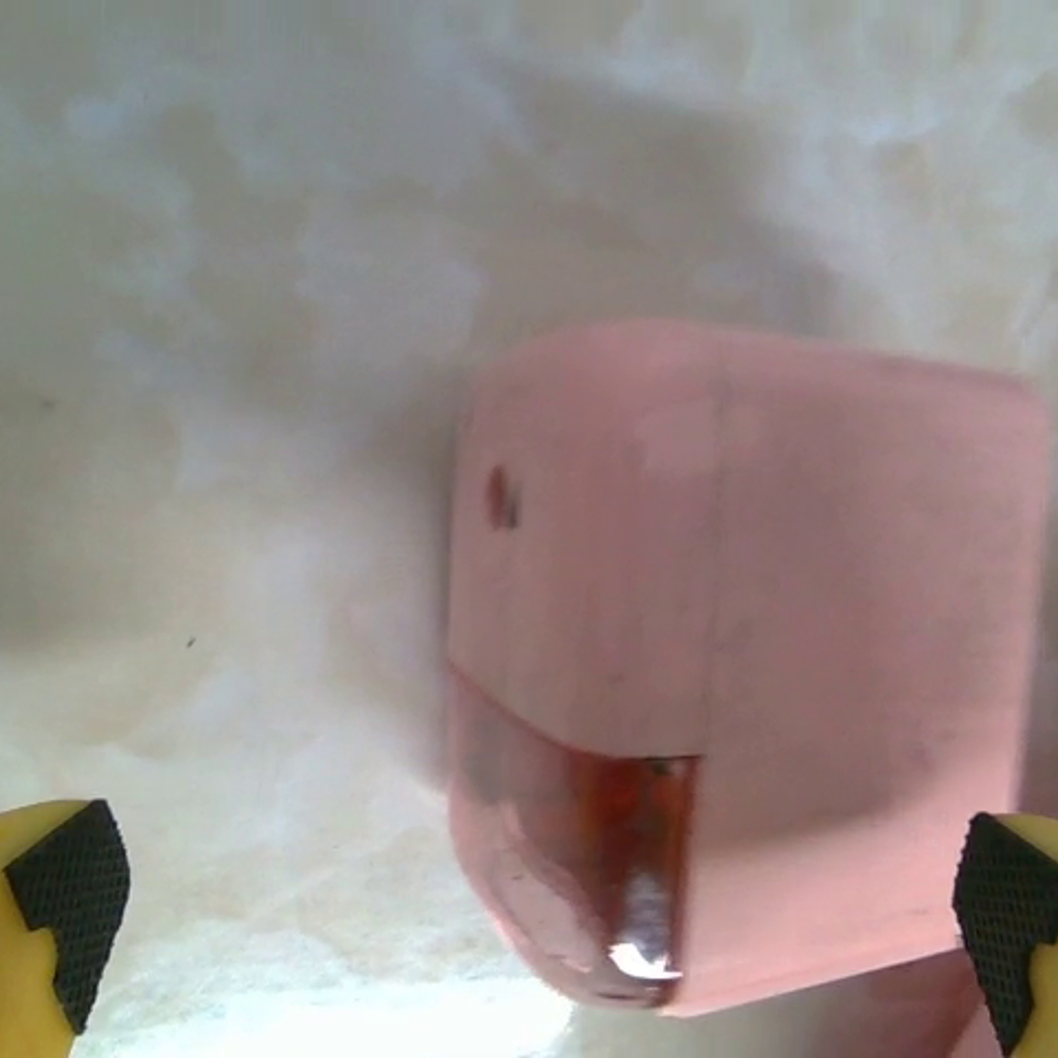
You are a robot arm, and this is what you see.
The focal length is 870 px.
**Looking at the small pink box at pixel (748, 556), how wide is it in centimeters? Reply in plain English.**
The span of the small pink box at pixel (748, 556) from edge to edge is 8.1 cm.

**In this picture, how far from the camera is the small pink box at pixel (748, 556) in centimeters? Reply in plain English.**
The small pink box at pixel (748, 556) appears at a camera distance of 9.5 cm.

